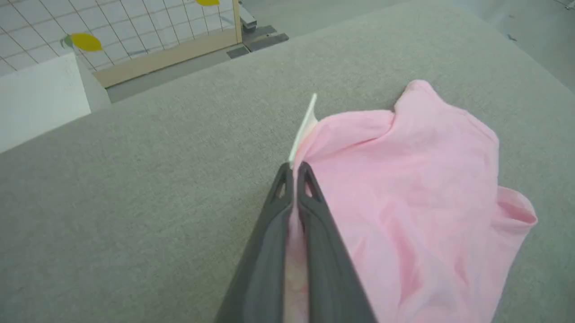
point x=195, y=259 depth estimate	0.158 m
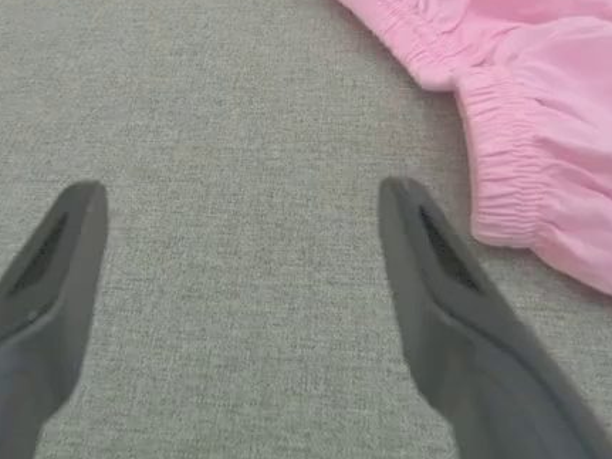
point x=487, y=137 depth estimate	0.227 m
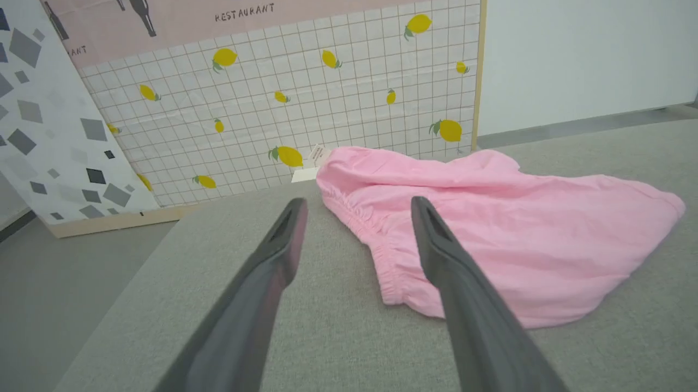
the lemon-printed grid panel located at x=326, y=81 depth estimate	0.858 m
